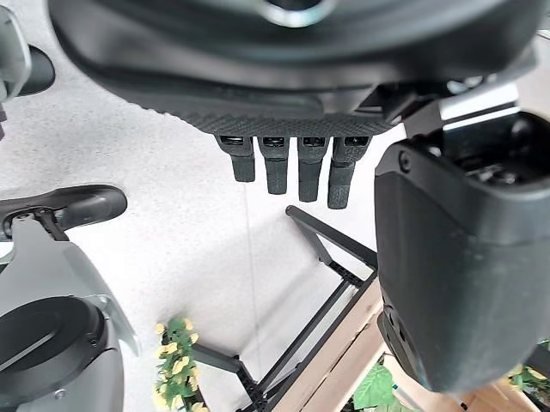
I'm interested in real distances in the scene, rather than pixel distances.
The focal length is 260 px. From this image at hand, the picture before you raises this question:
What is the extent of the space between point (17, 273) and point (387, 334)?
1.167ft

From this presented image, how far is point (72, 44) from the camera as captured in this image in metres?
0.044

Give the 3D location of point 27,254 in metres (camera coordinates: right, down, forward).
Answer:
(-0.301, 0.045, 0.294)

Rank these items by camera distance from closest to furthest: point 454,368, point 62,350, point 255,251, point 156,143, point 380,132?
point 454,368, point 380,132, point 62,350, point 156,143, point 255,251

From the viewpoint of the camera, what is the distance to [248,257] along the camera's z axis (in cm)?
69.6

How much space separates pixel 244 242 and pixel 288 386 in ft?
1.097

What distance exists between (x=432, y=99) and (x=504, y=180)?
0.020m

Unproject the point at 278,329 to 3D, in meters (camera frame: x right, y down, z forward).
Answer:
(-0.038, 0.392, 0.895)

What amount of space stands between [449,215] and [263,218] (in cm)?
63.8

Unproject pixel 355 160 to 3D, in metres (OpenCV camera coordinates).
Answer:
(0.035, -0.030, 0.140)

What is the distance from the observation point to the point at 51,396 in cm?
16.5

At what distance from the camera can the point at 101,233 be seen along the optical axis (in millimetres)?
487

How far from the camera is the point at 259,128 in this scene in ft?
0.284

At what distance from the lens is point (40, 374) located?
0.544ft

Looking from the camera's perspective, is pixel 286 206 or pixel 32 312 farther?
pixel 286 206

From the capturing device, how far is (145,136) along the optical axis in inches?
18.57

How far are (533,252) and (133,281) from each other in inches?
25.08

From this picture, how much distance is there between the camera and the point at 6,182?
1.263ft

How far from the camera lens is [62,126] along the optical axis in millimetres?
404

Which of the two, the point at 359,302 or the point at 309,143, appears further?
the point at 359,302

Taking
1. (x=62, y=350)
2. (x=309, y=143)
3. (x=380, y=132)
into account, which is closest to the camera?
(x=380, y=132)

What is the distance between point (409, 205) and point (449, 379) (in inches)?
1.70

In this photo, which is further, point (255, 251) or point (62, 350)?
point (255, 251)
